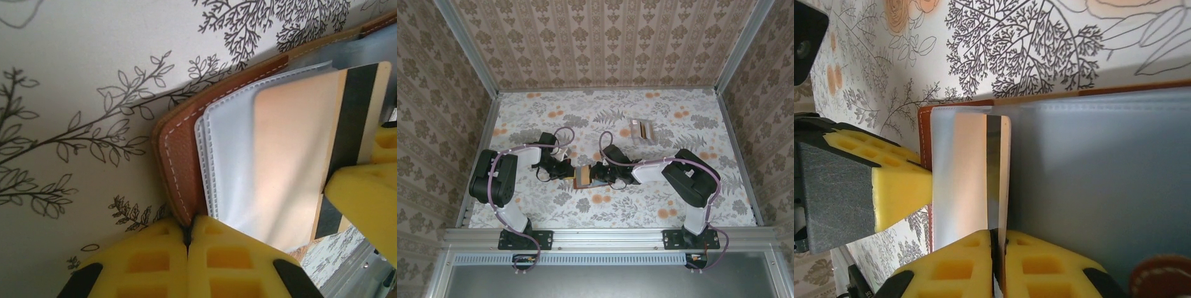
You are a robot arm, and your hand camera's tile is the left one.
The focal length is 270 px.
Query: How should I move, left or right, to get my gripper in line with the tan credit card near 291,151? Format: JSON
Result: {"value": "right"}
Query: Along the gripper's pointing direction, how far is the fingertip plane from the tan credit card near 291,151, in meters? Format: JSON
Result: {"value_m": 0.017}
